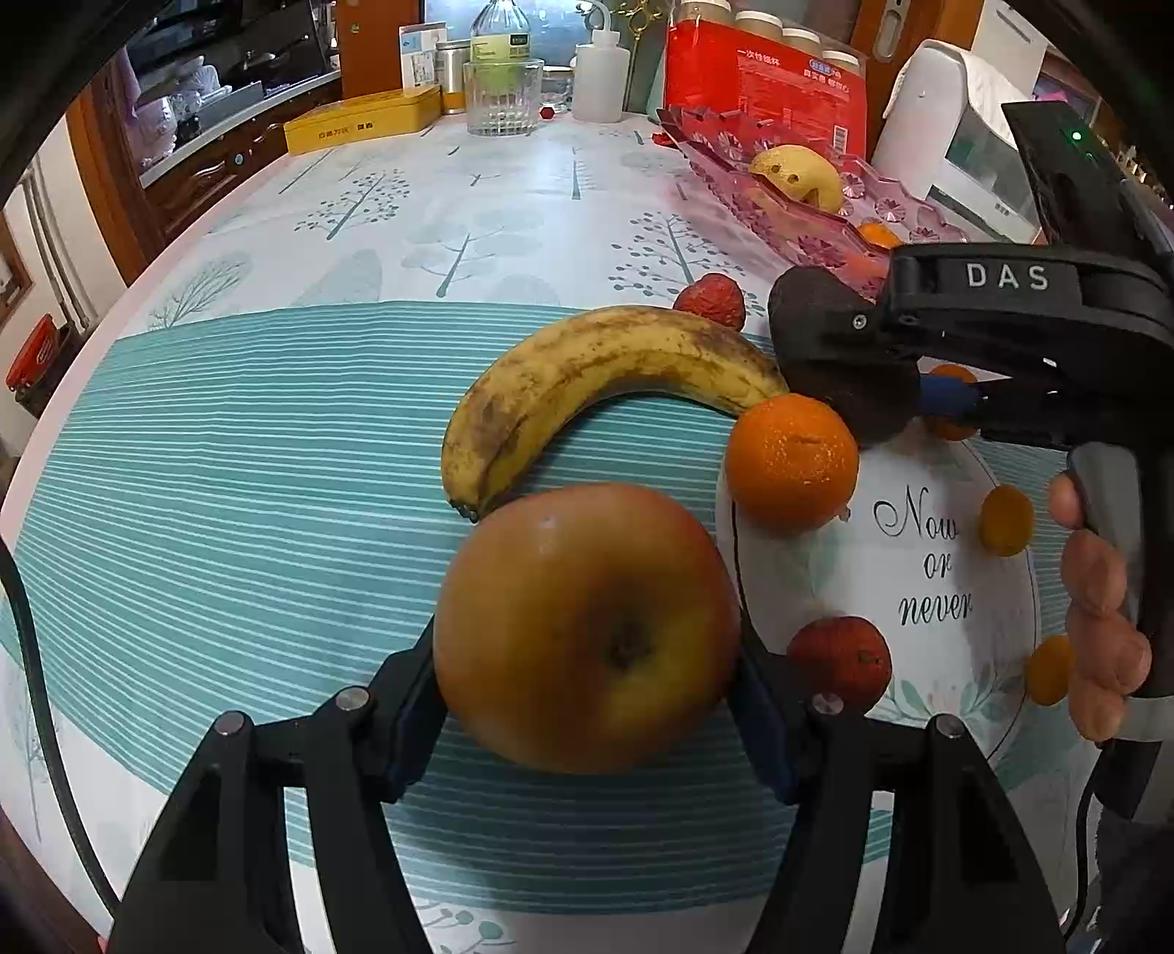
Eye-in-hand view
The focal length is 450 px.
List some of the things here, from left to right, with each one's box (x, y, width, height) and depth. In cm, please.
yellow banana: [441, 306, 346, 215], 12.8 cm
pink glass fruit bowl: [659, 107, 307, 192], 26.4 cm
white round placemat: [716, 422, 325, 341], 13.6 cm

